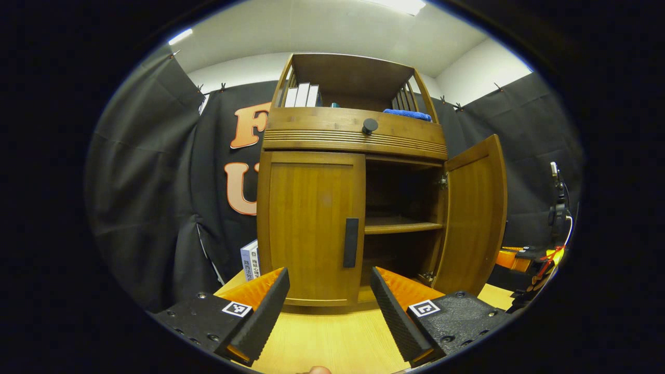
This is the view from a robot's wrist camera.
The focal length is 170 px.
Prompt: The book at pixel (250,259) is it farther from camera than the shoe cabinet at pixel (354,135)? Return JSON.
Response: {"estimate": true}

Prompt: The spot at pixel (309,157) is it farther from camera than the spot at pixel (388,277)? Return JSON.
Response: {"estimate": true}

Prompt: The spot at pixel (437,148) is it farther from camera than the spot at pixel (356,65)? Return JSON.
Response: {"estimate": false}

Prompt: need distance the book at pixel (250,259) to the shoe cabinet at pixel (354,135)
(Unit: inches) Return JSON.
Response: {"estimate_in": 22.5}

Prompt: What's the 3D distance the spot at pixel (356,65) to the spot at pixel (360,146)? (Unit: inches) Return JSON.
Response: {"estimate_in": 22.1}

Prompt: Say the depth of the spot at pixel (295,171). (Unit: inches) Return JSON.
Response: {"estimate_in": 15.9}

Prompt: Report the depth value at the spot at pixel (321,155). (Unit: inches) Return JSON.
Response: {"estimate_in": 16.1}

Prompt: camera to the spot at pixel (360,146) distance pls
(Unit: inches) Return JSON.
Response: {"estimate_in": 16.4}

